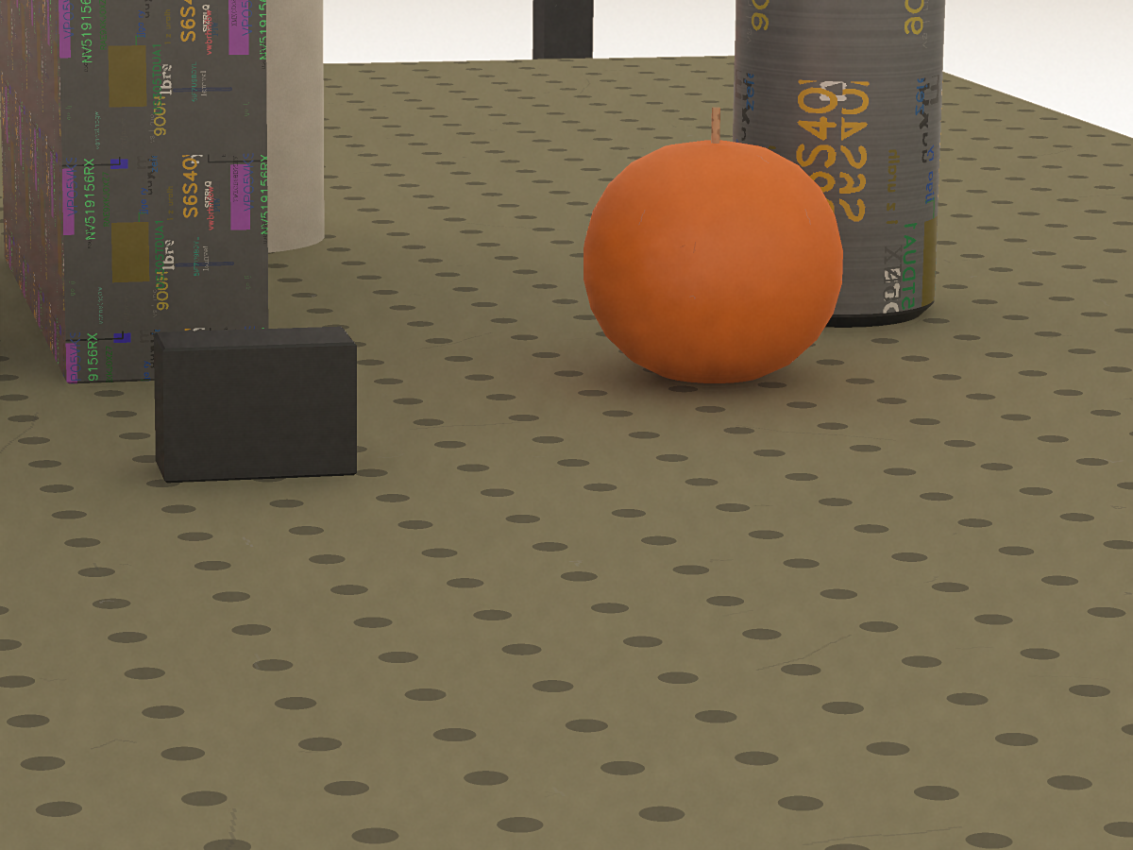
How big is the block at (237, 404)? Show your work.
Real size ~ 5.1 cm
Opposite edges: (155, 407), (356, 401)
Size in the image = sqrt((356 - 155)**2 + (407 - 401)**2) = 201 px
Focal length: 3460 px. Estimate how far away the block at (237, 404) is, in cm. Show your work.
Depth = focal length * real size / size in the image = 3460 * 5.1 / 201 = 87.8 cm
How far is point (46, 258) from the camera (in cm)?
103.6
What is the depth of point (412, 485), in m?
0.88
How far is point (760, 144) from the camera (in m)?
1.08
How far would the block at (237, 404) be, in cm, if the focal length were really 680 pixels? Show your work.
Depth = focal length * real size / size in the image = 680 * 5.1 / 201 = 17.3 cm
